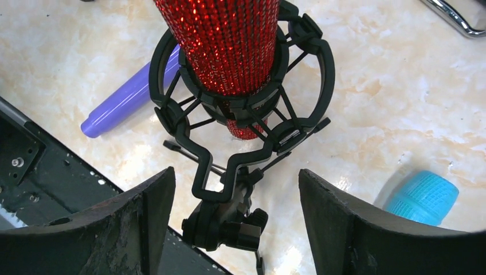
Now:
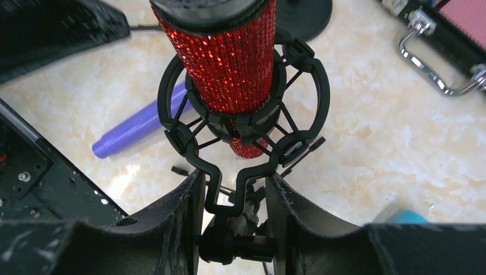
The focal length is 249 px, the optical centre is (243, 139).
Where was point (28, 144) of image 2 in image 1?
[17, 128]
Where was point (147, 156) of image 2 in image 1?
[140, 132]
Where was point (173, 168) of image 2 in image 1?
[165, 143]
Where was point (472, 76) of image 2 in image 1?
out of view
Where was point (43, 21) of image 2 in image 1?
moved
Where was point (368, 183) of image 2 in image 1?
[378, 144]
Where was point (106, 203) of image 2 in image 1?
[104, 183]
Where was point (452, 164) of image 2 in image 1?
[475, 116]
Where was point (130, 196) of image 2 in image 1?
[127, 175]
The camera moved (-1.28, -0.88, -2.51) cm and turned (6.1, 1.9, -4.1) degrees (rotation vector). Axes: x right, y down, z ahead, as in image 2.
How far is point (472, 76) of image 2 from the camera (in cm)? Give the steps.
Match in image 1: out of view, so can't triangulate
Depth by eye ≈ 29.6 cm
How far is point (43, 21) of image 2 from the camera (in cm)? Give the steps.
Match in image 1: it moved, so can't triangulate
Depth by eye ≈ 10.0 cm
